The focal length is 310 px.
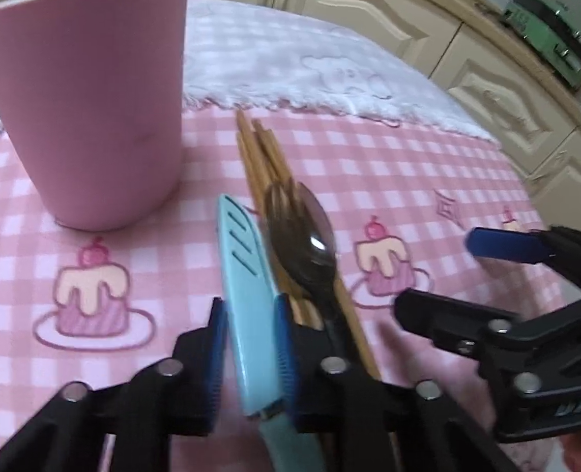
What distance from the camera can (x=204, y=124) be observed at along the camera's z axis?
0.574 ft

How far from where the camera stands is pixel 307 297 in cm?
12.1

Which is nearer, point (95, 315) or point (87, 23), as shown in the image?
point (87, 23)

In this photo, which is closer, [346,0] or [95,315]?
[95,315]

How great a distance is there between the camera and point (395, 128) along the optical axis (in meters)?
0.230

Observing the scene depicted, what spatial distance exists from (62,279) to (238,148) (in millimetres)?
117

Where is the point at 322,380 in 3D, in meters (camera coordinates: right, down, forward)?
(0.009, 0.038, 0.077)

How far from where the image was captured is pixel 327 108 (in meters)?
0.213

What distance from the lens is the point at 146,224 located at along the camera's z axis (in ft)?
0.444

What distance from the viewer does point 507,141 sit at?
2.139ft

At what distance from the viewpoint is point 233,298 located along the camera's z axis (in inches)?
4.65

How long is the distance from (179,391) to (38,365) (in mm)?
77

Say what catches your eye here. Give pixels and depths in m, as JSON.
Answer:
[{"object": "steel spoon", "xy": [309, 239], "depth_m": 0.128}, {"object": "light-blue sheathed knife", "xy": [245, 290], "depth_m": 0.121}, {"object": "pink cup", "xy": [83, 92], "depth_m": 0.067}]

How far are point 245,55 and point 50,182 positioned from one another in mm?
190

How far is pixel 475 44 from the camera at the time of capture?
50.5cm

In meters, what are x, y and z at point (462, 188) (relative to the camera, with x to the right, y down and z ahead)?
(0.138, -0.036, 0.221)

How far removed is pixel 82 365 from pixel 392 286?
5.94 inches

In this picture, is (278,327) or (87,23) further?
(278,327)
